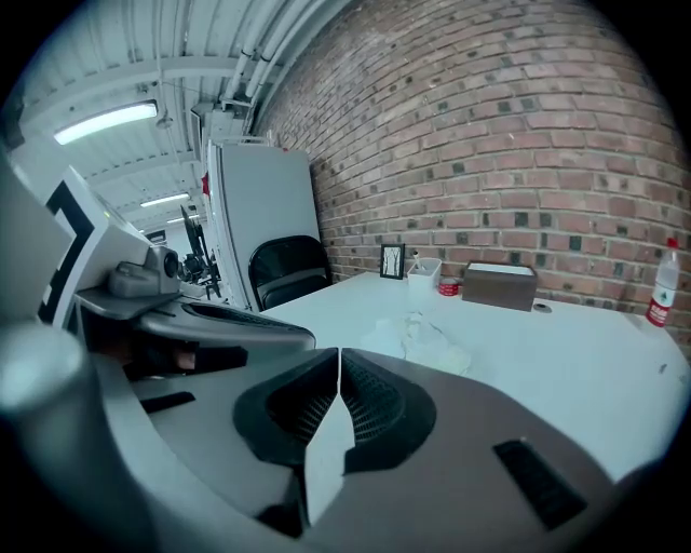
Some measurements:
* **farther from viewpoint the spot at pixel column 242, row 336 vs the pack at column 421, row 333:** the pack at column 421, row 333
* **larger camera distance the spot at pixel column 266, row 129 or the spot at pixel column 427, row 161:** the spot at pixel column 266, row 129
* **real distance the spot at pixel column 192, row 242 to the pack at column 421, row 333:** 312.7 centimetres
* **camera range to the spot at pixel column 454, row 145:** 39.1 centimetres
